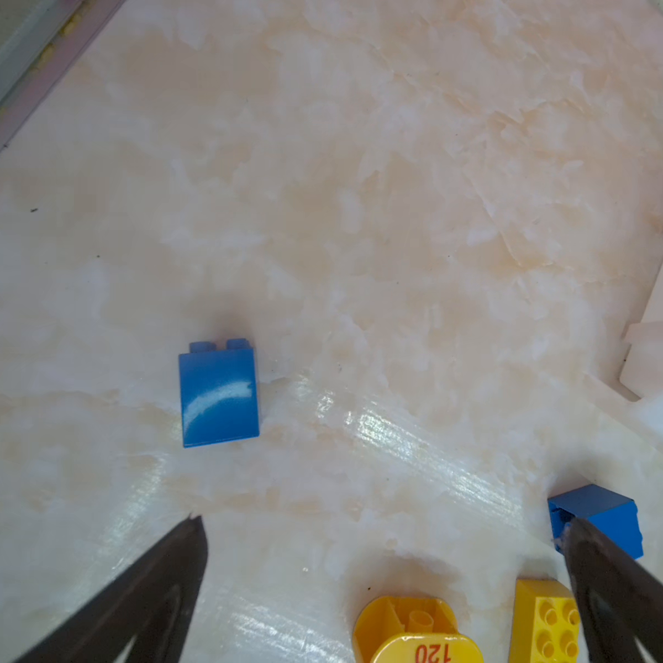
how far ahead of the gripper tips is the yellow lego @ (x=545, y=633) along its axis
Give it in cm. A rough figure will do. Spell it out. Six centimetres
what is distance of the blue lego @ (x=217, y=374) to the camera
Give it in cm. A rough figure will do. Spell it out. Seventeen centimetres
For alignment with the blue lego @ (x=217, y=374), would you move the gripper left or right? Left
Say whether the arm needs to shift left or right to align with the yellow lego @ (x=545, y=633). Right
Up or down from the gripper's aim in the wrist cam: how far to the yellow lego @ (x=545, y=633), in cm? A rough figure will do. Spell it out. Down sixteen centimetres
